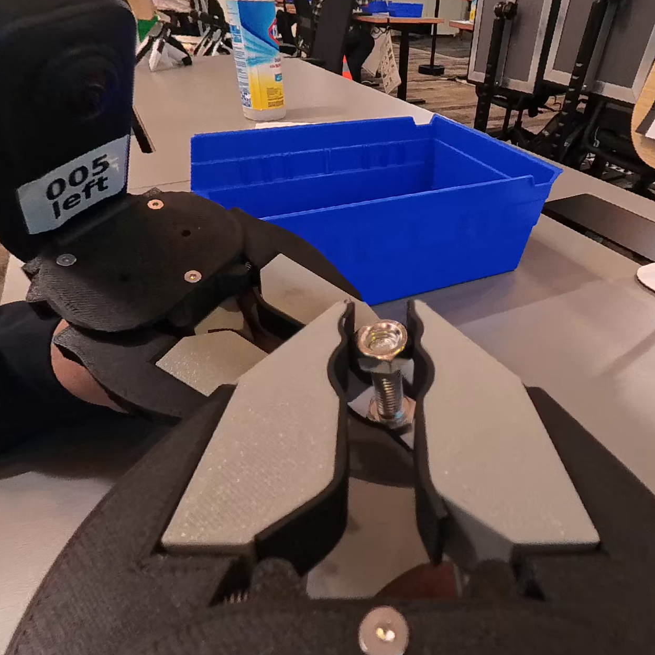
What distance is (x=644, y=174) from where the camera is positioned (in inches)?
69.38

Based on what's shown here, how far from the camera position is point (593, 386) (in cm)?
28.5

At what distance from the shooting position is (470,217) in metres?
0.342

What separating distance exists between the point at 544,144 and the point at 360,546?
304.0 centimetres

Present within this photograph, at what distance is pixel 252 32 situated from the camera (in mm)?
801

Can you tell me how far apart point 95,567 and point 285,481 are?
2.8 centimetres

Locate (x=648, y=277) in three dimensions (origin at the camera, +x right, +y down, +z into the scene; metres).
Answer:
(0.326, -0.051, 0.386)

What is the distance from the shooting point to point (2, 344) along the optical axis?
24.4cm

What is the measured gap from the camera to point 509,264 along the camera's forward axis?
1.322 ft

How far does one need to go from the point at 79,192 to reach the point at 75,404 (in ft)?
0.469

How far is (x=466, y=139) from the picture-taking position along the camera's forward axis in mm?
455

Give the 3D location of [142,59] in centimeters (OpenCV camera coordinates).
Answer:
(-55.6, -83.5, 145.4)

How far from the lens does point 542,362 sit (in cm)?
30.7

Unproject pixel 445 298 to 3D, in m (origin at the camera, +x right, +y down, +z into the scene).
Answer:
(0.114, -0.026, 0.382)

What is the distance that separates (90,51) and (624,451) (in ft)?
1.030

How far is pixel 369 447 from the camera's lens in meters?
0.138

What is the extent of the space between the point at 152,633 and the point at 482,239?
370mm

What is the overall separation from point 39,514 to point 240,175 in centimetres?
34.6
